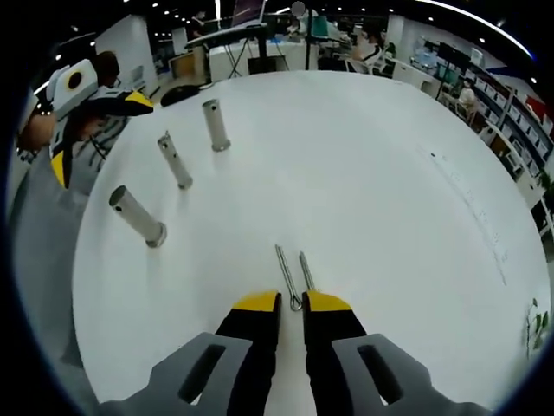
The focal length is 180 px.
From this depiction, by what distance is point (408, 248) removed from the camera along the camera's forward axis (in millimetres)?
141

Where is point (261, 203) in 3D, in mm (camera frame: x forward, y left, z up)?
(167, 22, 8)

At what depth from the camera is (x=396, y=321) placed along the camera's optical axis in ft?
0.348

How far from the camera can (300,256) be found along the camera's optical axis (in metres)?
0.138

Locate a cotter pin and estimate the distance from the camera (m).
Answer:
(287, 272), 0.132 m

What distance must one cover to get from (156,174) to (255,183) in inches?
5.56

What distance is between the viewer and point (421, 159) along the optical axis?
0.219 metres

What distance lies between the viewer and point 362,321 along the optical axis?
11.0 centimetres

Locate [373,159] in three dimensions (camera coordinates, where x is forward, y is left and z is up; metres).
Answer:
(0.207, -0.111, 0.066)

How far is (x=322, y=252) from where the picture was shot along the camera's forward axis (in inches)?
5.55

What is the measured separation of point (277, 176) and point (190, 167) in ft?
0.355

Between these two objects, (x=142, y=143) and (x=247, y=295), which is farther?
(x=142, y=143)

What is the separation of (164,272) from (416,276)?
0.723 ft

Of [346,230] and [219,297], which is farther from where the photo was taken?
[346,230]

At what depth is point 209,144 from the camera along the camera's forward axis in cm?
22.3

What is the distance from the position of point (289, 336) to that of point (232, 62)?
206.8 cm

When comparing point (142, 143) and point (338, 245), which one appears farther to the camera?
point (142, 143)

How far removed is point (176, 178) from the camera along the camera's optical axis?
0.539ft
